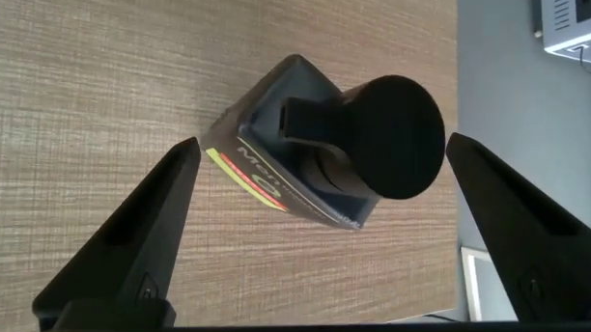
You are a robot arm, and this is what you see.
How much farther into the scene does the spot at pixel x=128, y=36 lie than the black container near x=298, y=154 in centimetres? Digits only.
6.8
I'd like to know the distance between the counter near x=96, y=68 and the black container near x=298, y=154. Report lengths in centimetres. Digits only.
13.4
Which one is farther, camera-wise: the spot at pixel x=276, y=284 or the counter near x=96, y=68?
spot at pixel x=276, y=284
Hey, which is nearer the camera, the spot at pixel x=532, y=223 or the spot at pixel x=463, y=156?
spot at pixel x=532, y=223
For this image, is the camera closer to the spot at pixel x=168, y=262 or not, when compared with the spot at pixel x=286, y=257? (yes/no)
yes
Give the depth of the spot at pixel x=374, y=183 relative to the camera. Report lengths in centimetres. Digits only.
7.9
